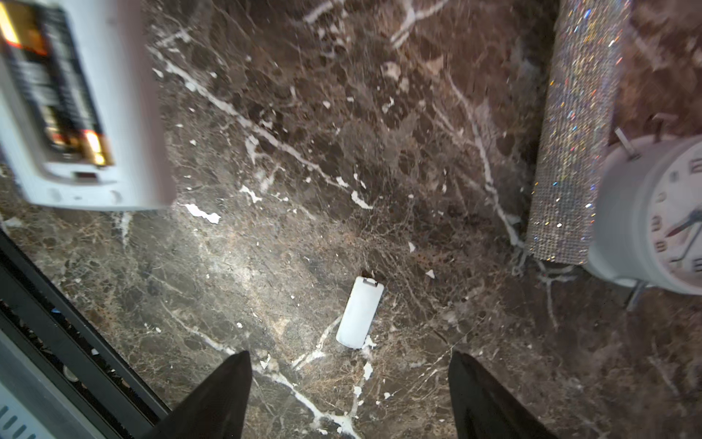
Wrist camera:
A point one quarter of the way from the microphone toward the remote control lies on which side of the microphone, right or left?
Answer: left
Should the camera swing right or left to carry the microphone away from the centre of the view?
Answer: left
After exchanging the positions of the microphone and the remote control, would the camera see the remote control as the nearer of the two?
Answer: no
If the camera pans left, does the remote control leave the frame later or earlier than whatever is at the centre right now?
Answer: later
